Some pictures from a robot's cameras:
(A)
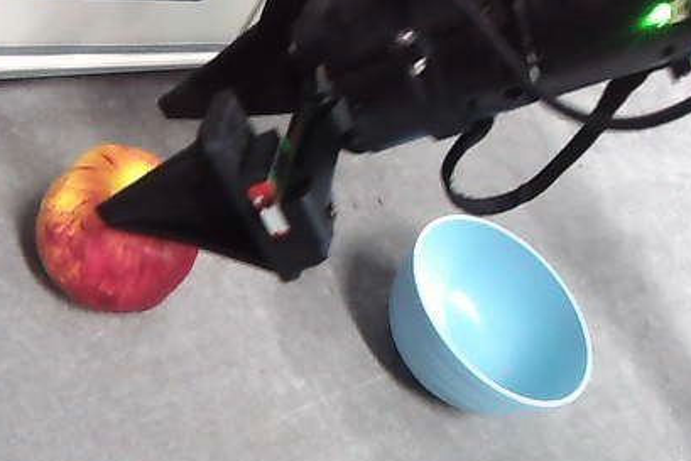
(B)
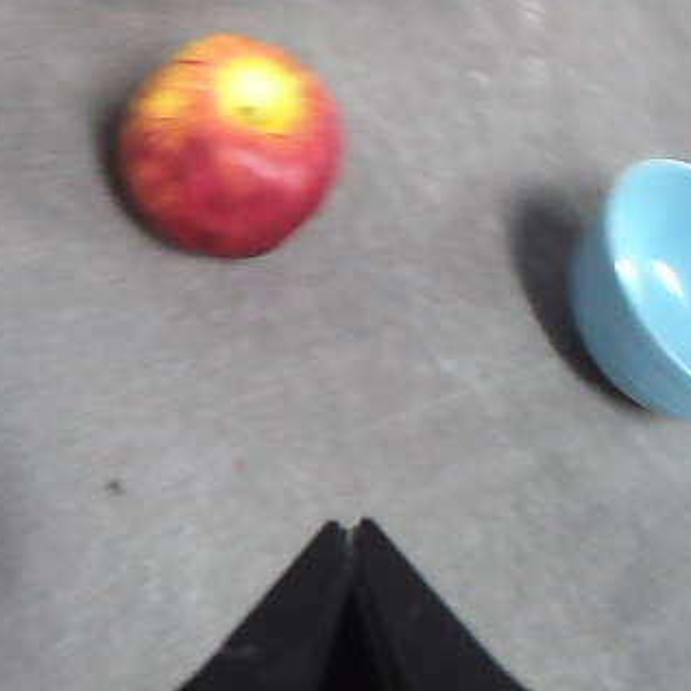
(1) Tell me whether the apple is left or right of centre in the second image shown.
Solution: Left
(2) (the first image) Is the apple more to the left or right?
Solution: Left
